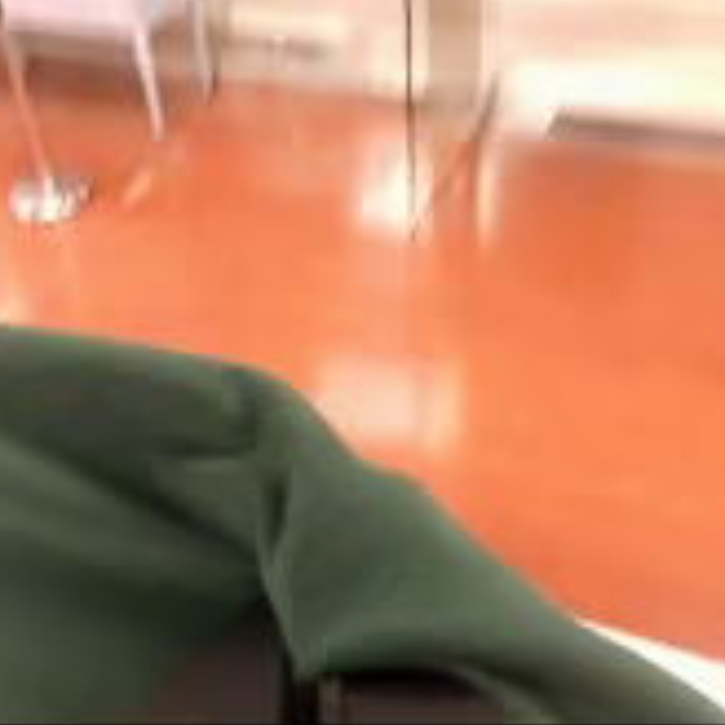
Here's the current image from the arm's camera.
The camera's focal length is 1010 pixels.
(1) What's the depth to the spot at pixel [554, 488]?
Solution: 1.64 m
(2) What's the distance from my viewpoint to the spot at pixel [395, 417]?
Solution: 1.81 m
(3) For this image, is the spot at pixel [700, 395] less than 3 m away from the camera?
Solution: Yes
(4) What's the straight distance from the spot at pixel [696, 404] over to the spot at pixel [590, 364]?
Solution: 0.20 m
